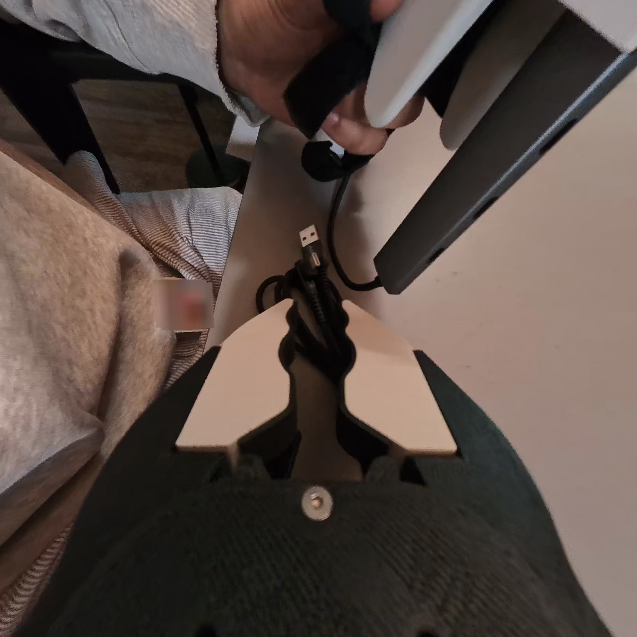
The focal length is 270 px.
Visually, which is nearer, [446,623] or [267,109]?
[446,623]

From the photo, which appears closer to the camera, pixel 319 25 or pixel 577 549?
pixel 319 25

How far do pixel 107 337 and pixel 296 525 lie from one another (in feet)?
0.593

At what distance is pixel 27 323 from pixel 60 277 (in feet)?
0.148

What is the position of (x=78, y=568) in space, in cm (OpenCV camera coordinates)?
(-4.0, 4.2, 4.5)

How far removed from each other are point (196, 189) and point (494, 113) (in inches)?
11.84

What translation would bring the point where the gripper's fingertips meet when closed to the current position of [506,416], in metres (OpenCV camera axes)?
(0.109, 0.064, 0.009)

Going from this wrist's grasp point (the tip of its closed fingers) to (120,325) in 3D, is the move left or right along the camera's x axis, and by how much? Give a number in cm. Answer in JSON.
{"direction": "left", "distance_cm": 14.2}

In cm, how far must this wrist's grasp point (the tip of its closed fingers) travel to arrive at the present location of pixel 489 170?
9.1

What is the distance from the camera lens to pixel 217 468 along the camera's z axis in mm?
60

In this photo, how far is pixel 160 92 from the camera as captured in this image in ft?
3.764

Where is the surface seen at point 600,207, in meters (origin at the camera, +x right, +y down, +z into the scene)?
(0.208, -0.082, 0.197)

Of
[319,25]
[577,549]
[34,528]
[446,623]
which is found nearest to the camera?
[446,623]

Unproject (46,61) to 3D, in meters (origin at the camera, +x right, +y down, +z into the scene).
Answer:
(-0.205, -0.194, 0.202)

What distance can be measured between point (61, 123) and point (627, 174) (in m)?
0.494

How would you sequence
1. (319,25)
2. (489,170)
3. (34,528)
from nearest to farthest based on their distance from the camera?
(489,170) < (319,25) < (34,528)

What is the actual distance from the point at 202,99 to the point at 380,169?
1373mm

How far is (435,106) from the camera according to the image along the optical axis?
12.6cm

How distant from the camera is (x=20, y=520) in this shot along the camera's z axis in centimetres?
13.3

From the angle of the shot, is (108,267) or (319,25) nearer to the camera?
(319,25)

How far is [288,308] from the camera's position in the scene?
120 millimetres

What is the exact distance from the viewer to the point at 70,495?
17.1cm

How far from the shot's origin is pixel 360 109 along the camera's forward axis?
0.405ft

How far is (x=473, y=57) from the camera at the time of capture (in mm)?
101

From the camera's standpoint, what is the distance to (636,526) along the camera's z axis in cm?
14.2

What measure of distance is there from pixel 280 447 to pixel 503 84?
139 millimetres

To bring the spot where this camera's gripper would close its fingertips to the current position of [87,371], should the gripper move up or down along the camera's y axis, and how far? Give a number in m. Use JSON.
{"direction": "down", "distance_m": 0.039}
